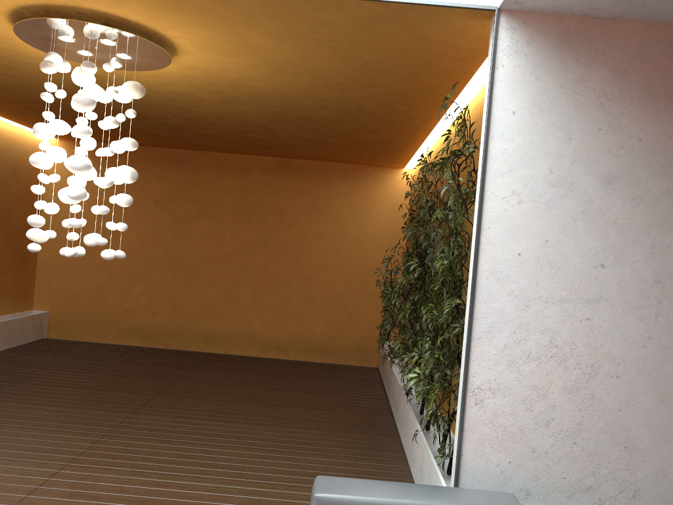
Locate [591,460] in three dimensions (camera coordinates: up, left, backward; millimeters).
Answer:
(-1074, -1319, -3010)

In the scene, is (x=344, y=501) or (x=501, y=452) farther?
(x=501, y=452)

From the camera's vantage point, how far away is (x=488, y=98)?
3.00 m

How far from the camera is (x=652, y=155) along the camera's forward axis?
3.00 meters

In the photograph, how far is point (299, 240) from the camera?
8731 mm

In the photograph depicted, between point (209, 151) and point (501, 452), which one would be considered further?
point (209, 151)

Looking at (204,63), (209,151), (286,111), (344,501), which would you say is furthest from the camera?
(209,151)

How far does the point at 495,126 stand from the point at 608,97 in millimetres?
603

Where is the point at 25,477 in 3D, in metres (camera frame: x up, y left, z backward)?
(-1.49, 2.06, -3.87)

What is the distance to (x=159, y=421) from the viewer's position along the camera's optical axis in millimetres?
5250

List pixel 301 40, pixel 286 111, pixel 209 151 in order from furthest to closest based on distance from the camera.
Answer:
pixel 209 151
pixel 286 111
pixel 301 40

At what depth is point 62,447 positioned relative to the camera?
14.6 ft

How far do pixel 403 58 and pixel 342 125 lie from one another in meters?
2.28

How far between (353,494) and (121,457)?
8.37 feet

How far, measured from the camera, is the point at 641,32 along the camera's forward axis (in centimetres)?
300

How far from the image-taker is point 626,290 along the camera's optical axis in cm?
301

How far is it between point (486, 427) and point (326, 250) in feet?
19.2

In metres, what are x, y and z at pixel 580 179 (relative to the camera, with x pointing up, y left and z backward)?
(0.37, -1.26, -3.01)

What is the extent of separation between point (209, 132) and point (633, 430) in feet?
18.7

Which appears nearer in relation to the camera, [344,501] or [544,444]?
[344,501]

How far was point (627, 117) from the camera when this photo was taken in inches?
118

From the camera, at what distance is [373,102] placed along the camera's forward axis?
16.6 ft

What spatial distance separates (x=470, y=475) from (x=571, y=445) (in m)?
0.54
